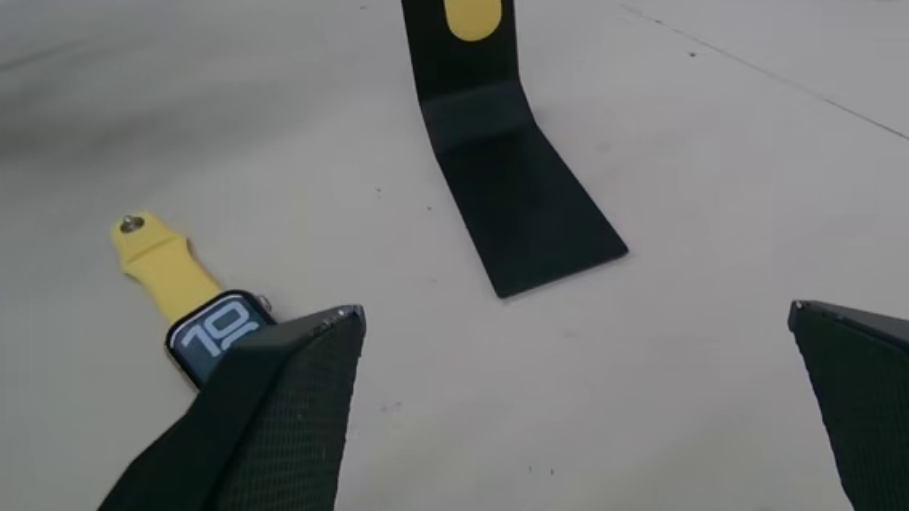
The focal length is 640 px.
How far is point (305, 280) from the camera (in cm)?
25.1
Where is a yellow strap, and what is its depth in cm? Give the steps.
Position in the image: (154, 256)
Endpoints: (137, 279), (188, 244)
Size in the image = √((188 - 137)² + (279 - 244)²) = 62 px
Physical size ≈ 2.3 cm
Depth = focal length · physical size / size in the image = 640 · 2.3 / 62 = 23.7 cm
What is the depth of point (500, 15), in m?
0.28
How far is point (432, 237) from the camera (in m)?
0.26
